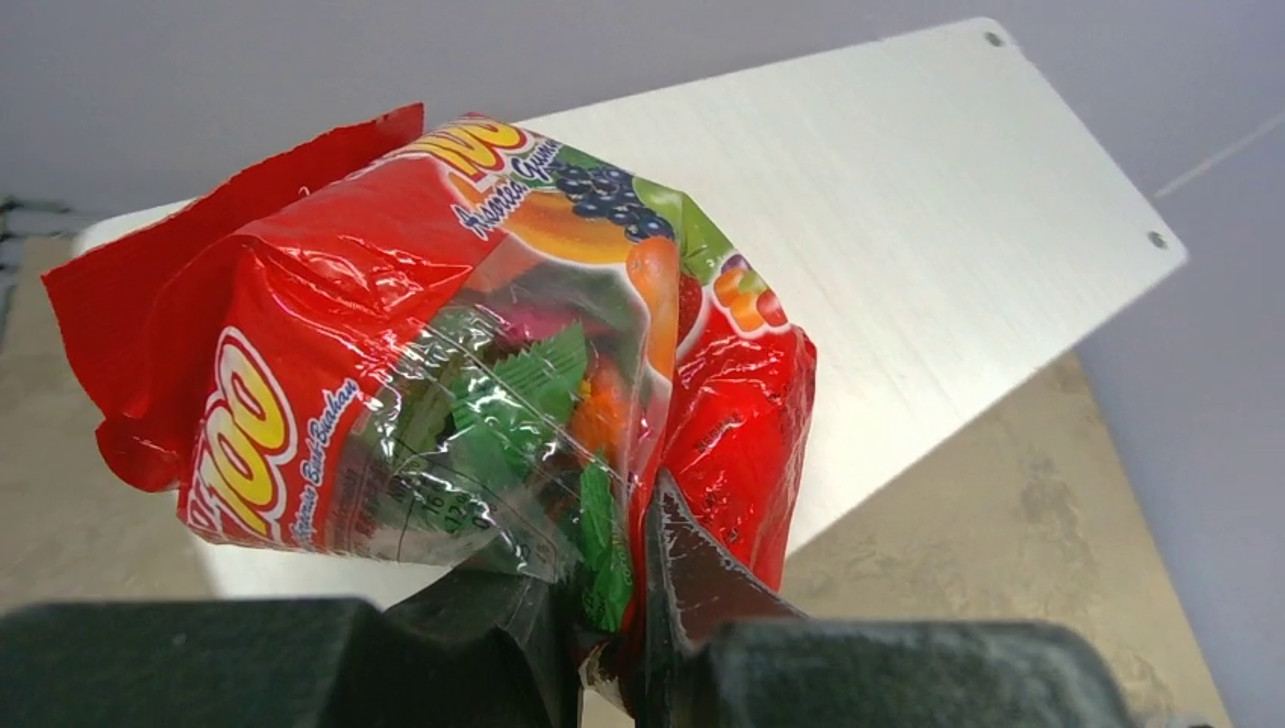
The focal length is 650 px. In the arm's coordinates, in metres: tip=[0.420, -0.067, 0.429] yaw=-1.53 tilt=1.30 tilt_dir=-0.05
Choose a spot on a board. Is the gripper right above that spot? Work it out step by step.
Board: pixel (923, 213)
Going straight down, the gripper lands at: (618, 480)
Error right in the picture ≈ 0.169 m
Error up in the picture ≈ 0.170 m
Picture right, in the arm's axes = (cos(yaw), sin(yaw)) = (cos(-1.53), sin(-1.53)) = (0.041, -0.999)
Picture up, in the arm's axes = (-sin(yaw), cos(yaw)) = (0.999, 0.041)
Move = error right · picture right + error up · picture up = 0.169 · (0.041, -0.999) + 0.170 · (0.999, 0.041) = (0.177, -0.162) m
Goal = tip + move = (0.420, -0.067) + (0.177, -0.162) = (0.597, -0.229) m
Length of the move = √(0.177² + (-0.162)²) = 0.240 m
Lined up (within 0.02 m)? 0.240 ≥ 0.02, so no
